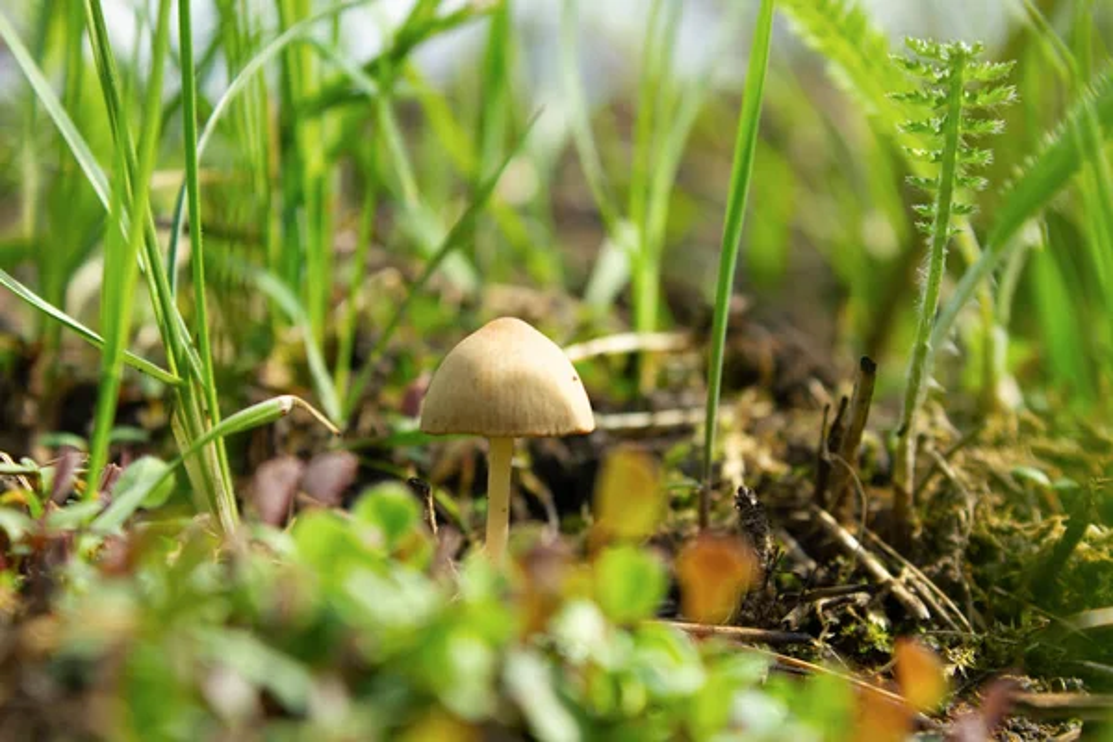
<question>The small plant sprout located at x=939, y=214 — depth?</question>
<answer>approximately 7.6 in</answer>
<question>Not the pixel distance, the real one: how far is the plant stem located at x=930, y=307 from the small plant sprout located at x=939, y=214?</question>
<answer>approximately 0.5 in</answer>
<question>Does the plant stem located at x=930, y=307 lie beyond 20 in of the camera?</question>
<answer>no</answer>
<question>how far away is the small white mushroom located at x=505, y=403 from the camera in this shot</question>
<answer>approximately 7.3 in</answer>
